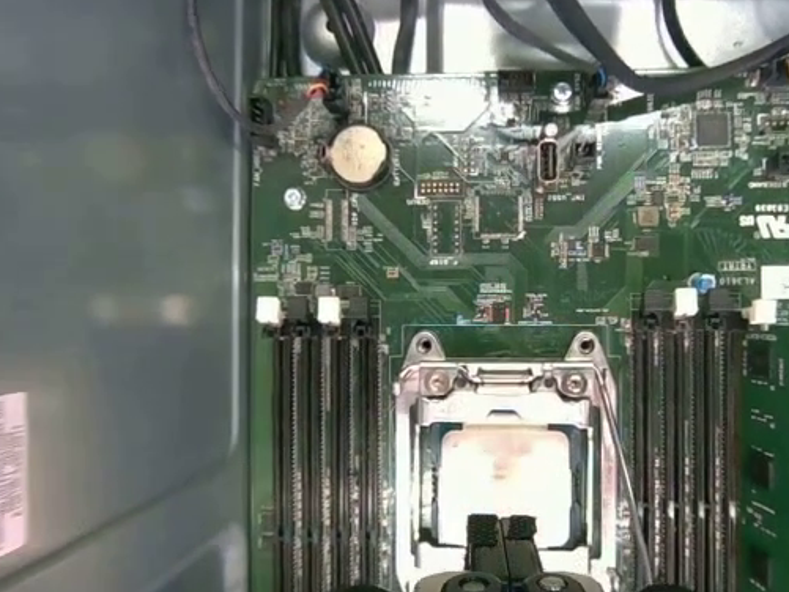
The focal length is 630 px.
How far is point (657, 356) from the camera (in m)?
0.211
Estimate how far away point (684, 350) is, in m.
0.210
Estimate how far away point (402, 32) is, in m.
0.235
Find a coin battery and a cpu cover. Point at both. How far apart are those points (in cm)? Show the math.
Coin battery: pixel (356, 155), depth ≈ 21.5 cm
Cpu cover: pixel (503, 381), depth ≈ 21.0 cm
Offset in the image plane ≈ 9.2 cm
Depth offset = 21.5 − 21.0 = 0.5 cm
Total distance = √(offset in the image plane² + depth offset²) = √(9.2² + 0.5²) = 9.2 cm
